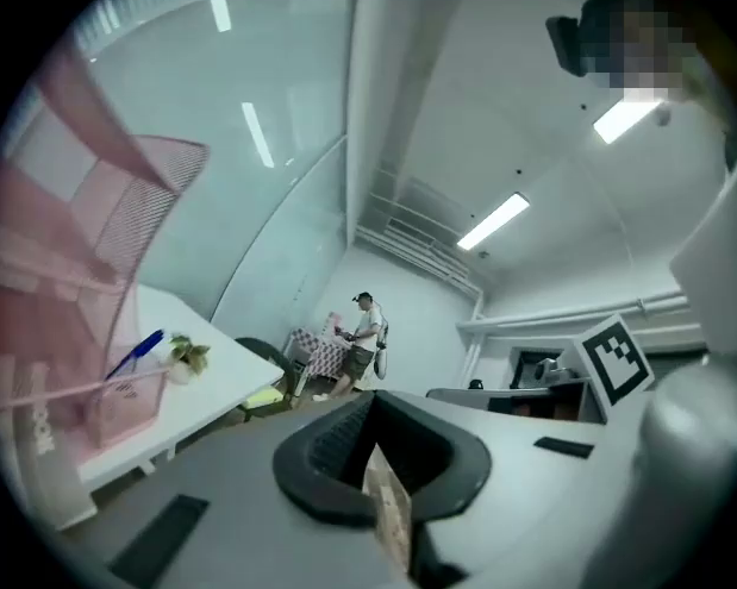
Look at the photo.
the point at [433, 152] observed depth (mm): 1831
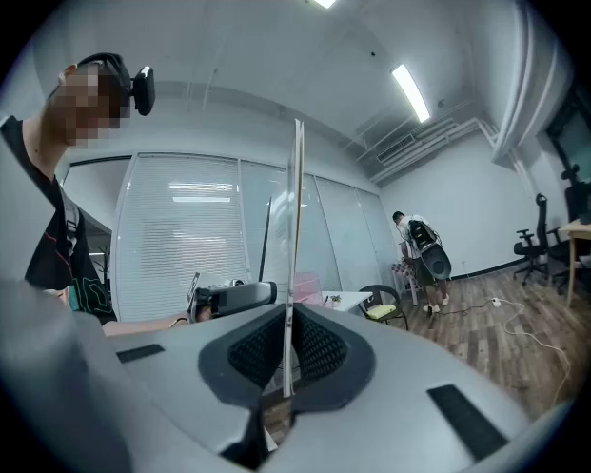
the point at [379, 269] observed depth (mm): 2239
